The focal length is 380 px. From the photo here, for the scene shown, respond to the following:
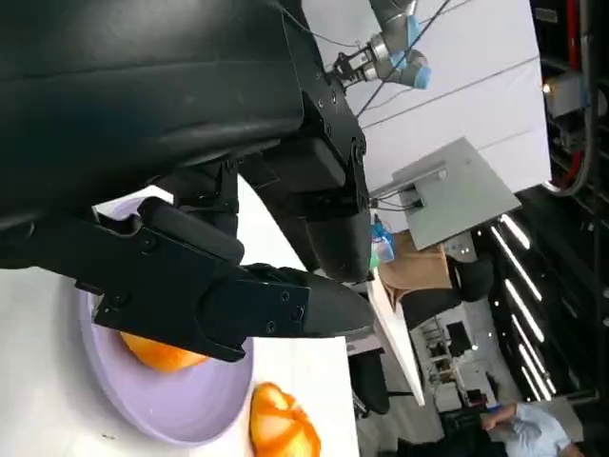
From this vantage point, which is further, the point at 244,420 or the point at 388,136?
the point at 388,136

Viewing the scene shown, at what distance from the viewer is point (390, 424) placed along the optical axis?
3.296m

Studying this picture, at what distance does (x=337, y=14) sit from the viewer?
1.931 meters

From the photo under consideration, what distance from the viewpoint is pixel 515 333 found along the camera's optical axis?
476.8 cm

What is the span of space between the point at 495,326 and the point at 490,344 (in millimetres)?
249

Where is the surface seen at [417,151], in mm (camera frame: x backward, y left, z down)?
(-2256, -649, -472)

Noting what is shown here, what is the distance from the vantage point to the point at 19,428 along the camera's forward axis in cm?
18.6

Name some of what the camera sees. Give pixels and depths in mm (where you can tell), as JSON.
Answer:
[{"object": "plate", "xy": [163, 414], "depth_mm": 271}, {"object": "person", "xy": [523, 423]}]

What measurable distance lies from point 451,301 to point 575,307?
11.698ft

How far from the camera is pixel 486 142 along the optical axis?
2.194 meters

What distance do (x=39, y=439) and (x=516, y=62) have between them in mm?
2325

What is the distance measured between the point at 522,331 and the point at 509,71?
3890 mm

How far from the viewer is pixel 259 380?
1.411 ft

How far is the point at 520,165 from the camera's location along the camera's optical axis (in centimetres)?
226.9

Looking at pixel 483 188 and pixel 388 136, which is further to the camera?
pixel 388 136

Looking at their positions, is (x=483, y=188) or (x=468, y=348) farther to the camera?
(x=468, y=348)

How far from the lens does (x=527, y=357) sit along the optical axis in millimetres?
4748

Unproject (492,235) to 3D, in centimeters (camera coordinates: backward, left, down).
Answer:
(-504.6, -247.3, 7.7)
